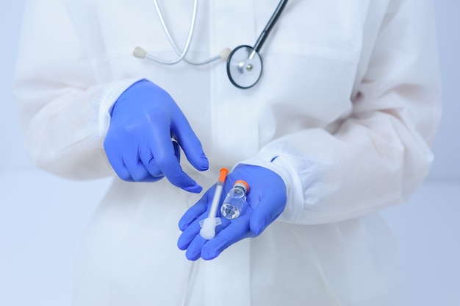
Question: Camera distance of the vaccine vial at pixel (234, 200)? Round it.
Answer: Roughly 100 centimetres.

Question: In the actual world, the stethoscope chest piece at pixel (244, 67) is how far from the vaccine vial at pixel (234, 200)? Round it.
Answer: Looks like 18 centimetres.

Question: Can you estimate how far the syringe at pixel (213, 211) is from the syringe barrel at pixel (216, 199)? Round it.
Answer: That's roughly 2 centimetres.

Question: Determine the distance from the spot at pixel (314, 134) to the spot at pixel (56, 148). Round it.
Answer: It comes to 35 centimetres.

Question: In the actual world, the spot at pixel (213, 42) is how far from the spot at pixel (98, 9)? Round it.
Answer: Just about 16 centimetres.

